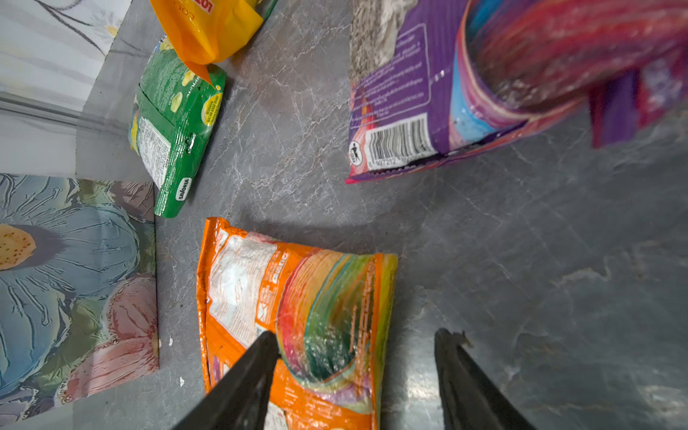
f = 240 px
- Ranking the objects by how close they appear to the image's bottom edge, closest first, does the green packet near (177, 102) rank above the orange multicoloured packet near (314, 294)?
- No
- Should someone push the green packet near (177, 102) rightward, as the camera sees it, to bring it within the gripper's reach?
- Yes
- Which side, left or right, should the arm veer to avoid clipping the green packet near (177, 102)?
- Right
